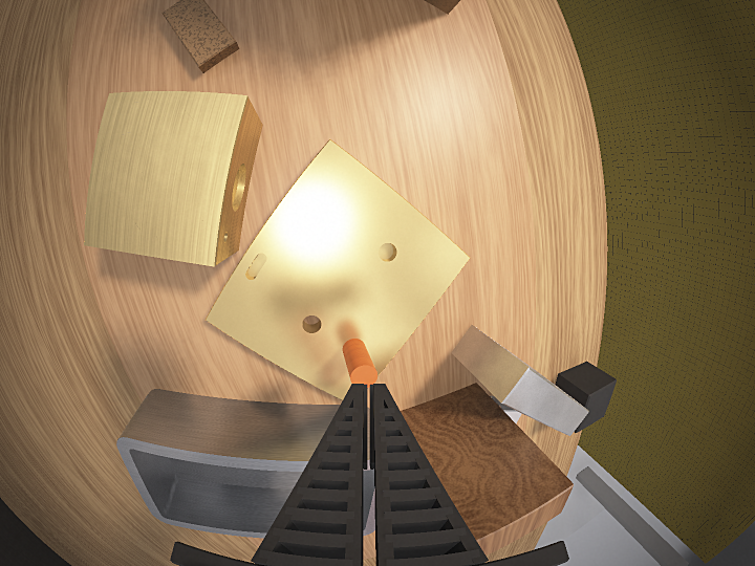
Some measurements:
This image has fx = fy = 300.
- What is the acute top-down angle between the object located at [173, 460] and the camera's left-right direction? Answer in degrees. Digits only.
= 8
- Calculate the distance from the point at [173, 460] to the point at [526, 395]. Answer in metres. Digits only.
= 0.237
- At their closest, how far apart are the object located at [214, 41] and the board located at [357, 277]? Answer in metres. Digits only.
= 0.078
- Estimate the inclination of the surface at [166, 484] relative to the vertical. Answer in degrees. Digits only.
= 1
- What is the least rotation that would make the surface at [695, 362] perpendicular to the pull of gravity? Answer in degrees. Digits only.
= 90
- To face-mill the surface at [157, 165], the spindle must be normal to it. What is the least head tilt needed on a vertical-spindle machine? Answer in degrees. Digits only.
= 0
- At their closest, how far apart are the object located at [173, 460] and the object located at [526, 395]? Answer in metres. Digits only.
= 0.065
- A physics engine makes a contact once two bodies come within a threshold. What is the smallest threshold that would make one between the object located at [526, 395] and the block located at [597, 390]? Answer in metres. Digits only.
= 0.026
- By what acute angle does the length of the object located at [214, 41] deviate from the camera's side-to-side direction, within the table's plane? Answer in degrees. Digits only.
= 55
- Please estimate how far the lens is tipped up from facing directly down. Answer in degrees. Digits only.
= 19
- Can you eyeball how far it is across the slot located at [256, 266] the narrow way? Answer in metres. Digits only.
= 0.005
